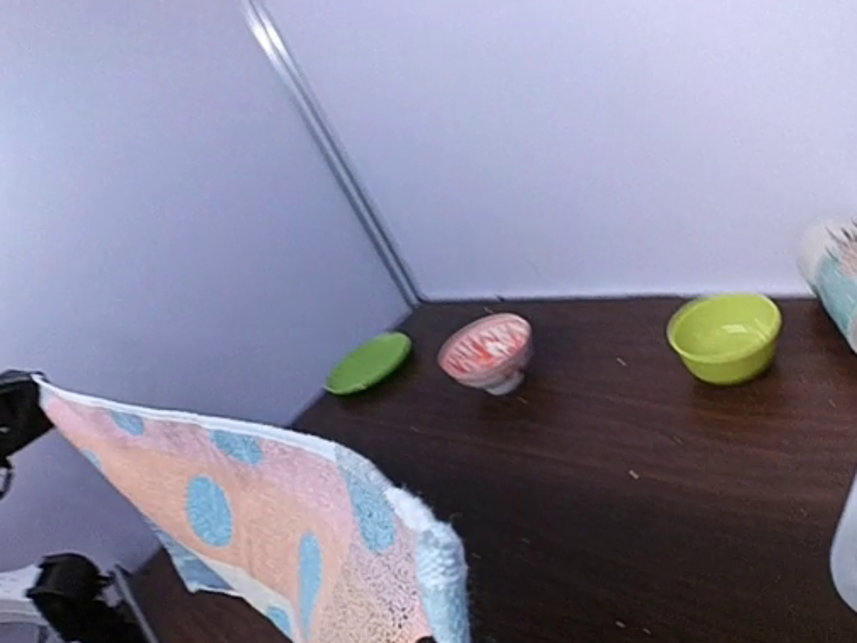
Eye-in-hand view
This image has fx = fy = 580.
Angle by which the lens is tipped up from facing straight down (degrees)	68 deg
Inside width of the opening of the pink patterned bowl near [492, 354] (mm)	101 mm
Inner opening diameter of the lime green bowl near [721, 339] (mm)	101 mm
